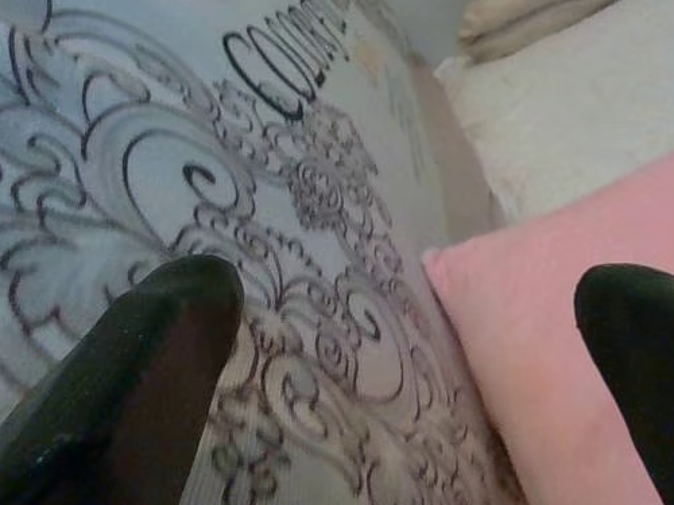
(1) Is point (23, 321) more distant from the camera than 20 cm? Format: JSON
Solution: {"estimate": false}
